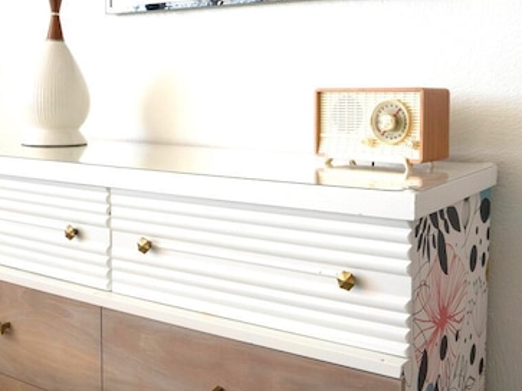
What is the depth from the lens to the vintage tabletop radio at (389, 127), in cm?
123.3
